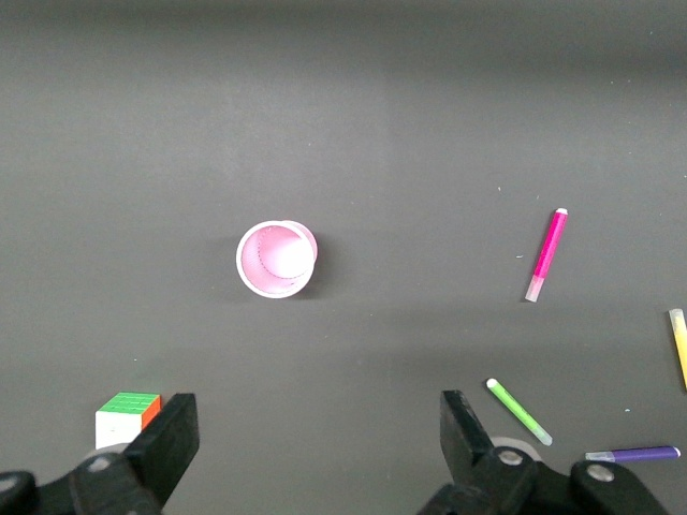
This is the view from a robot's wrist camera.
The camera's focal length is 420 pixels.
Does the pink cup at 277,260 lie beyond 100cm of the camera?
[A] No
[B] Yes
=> A
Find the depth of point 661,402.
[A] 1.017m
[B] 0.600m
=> B
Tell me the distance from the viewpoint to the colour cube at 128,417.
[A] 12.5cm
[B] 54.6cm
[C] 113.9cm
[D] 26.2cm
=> B
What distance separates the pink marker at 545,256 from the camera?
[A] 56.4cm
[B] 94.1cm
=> A
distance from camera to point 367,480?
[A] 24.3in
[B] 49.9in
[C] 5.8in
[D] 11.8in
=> A
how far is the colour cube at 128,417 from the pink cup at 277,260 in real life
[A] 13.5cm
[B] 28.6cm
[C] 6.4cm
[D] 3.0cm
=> B
